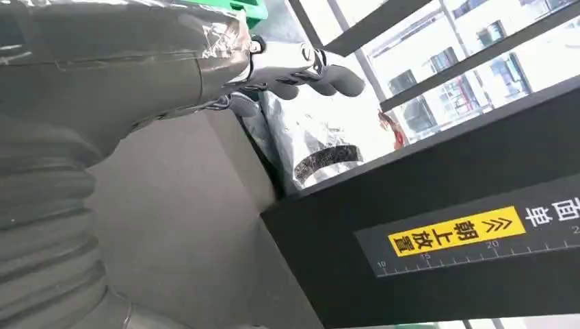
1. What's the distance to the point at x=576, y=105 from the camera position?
The camera is 17.4 cm from the point at x=576, y=105.
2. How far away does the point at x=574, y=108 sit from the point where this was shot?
It's roughly 17.5 cm from the lens.
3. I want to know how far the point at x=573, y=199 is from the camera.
That's 18.8 cm.
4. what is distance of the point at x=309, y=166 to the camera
It's about 35.8 cm away.
